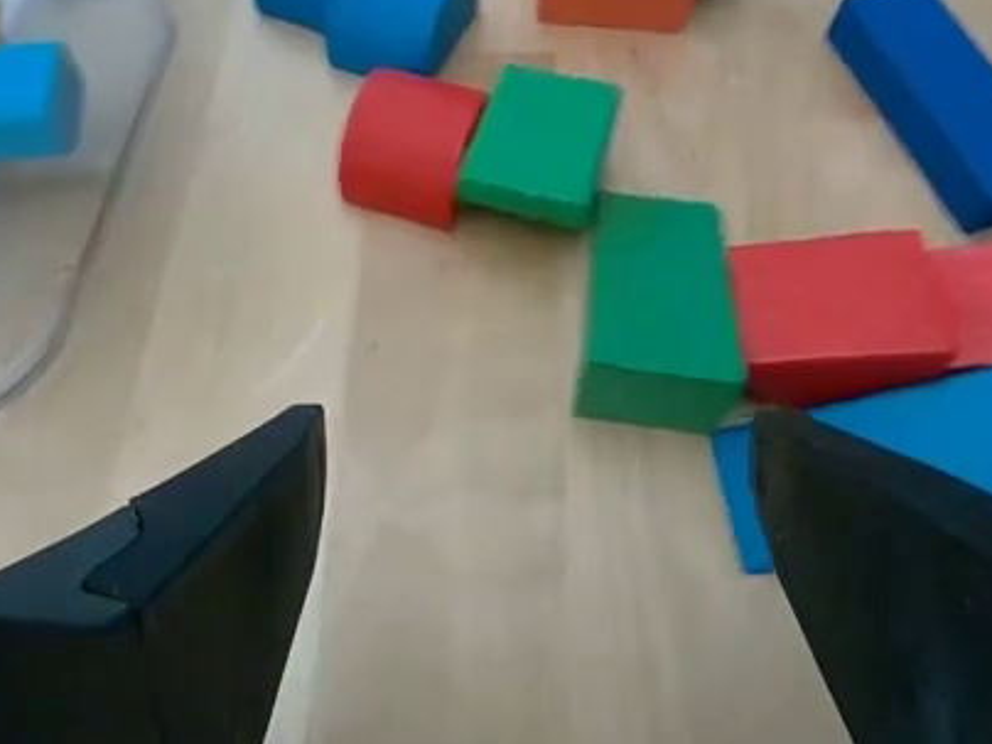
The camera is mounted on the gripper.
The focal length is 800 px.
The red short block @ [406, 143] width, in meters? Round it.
Best guess: 0.03 meters.
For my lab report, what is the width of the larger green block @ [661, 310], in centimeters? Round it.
About 3 centimeters.
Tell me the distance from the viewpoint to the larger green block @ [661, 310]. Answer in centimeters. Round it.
The depth is 16 centimeters.
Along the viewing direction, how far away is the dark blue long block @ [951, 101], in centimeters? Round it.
About 19 centimeters from the camera.
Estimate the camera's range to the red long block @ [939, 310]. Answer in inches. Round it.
Looks like 6 inches.
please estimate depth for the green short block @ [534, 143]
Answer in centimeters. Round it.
Somewhere near 18 centimeters.
